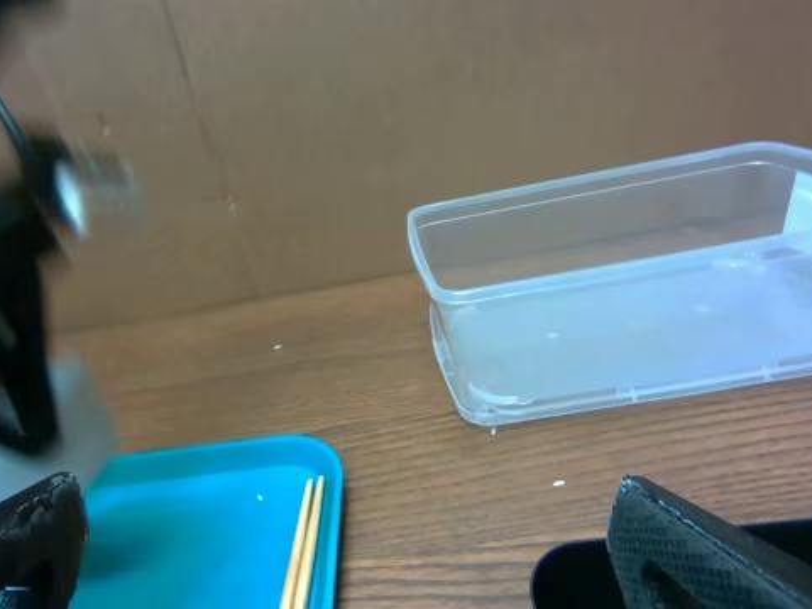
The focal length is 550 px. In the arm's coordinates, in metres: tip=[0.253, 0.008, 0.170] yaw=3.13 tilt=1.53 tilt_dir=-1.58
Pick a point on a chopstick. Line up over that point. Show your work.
Chopstick: pixel (303, 555)
Spot straight below the gripper: below the picture
Gap right in the picture ≈ -0.061 m
Gap up in the picture ≈ 0.138 m
Picture right, in the arm's axes = (cos(yaw), sin(yaw)) = (cos(3.13), sin(3.13)) = (-1.000, 0.012)
Picture up, in the arm's axes = (-sin(yaw), cos(yaw)) = (-0.012, -1.000)
Move = gap right × picture right + gap up × picture up = -0.061 × (-1.000, 0.012) + 0.138 × (-0.012, -1.000) = (0.059, -0.139) m
Goal = tip + move = (0.253, 0.008) + (0.059, -0.139) = (0.312, -0.131) m
Length of the move = √(0.059² + (-0.139)²) = 0.151 m
Lined up to begin with (within 0.02 m)? 0.151 ≥ 0.02, so no
